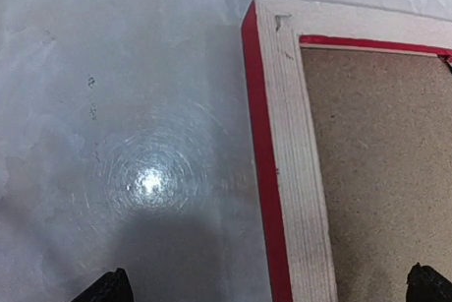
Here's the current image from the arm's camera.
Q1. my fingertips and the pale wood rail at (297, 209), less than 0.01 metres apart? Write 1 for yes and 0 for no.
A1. 0

